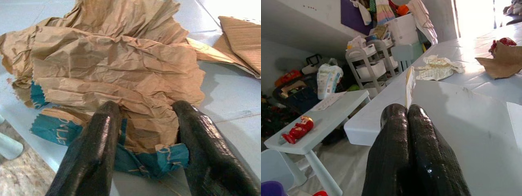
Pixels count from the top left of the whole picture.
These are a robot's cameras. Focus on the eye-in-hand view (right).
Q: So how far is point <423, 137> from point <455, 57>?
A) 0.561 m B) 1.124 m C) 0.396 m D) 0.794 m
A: A) 0.561 m
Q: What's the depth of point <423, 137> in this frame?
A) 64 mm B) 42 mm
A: A) 64 mm
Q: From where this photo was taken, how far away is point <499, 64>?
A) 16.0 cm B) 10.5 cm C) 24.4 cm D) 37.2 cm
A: D) 37.2 cm
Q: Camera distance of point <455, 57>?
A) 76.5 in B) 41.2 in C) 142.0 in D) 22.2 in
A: D) 22.2 in
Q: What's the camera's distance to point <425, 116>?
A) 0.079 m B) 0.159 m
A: A) 0.079 m
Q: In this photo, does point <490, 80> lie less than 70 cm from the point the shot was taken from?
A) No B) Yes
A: B) Yes
